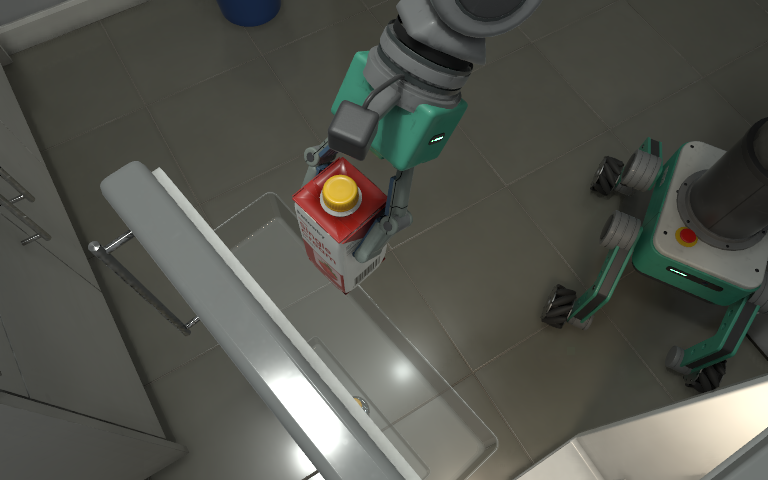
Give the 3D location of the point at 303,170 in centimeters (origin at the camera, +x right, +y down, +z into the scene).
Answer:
(-24.0, -20.8, 174.9)

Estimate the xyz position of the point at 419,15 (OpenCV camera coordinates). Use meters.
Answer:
(0.022, -0.136, 0.355)

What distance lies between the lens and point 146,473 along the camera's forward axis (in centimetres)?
135.6

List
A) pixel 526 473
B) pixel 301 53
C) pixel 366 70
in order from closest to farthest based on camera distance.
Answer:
pixel 366 70
pixel 526 473
pixel 301 53

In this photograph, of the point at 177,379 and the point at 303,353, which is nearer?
the point at 303,353

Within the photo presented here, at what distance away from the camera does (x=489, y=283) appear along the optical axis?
5.318 ft

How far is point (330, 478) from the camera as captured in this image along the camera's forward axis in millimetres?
489

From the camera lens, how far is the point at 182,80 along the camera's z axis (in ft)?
6.139

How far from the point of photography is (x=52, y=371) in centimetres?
88.3

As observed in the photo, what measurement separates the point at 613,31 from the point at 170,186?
1843mm

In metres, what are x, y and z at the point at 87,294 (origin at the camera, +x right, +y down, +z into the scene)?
(-0.653, 0.120, 1.290)

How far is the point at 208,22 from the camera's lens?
1.971 meters

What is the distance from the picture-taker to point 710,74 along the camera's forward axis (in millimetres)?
1940

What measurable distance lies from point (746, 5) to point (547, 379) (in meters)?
1.567

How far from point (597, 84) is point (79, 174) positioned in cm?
163.4

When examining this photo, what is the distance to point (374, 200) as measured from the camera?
44.3 centimetres

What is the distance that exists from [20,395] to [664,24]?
2138mm

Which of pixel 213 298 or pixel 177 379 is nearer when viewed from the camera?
pixel 213 298

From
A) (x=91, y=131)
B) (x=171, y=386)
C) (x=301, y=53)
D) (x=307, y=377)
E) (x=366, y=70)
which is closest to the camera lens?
(x=366, y=70)

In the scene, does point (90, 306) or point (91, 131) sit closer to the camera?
point (90, 306)

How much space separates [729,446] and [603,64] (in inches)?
56.03

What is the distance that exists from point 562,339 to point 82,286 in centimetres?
118.2

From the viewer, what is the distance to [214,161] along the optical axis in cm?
175.3
